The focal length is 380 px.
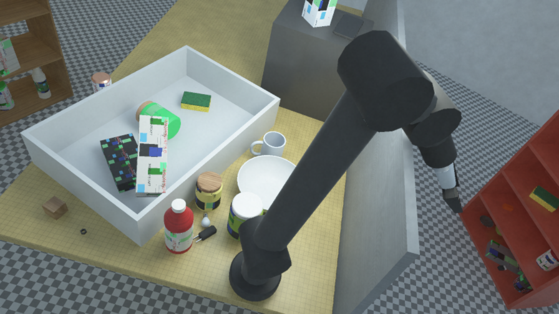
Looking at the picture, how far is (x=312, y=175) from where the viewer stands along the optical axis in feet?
2.027

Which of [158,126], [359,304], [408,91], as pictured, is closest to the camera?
[408,91]

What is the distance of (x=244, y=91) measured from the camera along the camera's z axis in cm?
127.6

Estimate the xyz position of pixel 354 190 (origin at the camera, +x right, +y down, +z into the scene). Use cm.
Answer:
(21.2, 9.7, 107.4)

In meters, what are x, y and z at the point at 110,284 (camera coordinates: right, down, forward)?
(-0.680, 0.514, 1.521)

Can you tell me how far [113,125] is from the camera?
1169 mm

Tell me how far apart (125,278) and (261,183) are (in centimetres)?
82.8

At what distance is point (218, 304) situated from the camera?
1.548 m

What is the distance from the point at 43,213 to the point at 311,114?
0.873 m

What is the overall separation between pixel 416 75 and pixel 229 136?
0.839 metres

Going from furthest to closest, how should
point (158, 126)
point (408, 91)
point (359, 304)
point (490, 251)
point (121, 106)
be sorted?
point (490, 251) > point (121, 106) > point (158, 126) > point (359, 304) > point (408, 91)

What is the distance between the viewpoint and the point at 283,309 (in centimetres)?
89.4

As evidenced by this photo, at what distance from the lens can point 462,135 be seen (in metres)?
2.624

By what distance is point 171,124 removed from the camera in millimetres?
1131

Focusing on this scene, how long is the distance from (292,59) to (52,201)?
800 millimetres

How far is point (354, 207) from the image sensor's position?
101.8 centimetres

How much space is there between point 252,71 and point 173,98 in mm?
350

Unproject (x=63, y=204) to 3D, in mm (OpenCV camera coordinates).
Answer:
(-531, 116, 927)

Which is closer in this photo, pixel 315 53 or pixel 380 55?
pixel 380 55

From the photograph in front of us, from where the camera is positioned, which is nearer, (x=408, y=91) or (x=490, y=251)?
(x=408, y=91)

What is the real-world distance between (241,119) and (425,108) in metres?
0.854

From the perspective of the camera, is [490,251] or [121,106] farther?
[490,251]

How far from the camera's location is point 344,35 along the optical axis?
118.2 centimetres
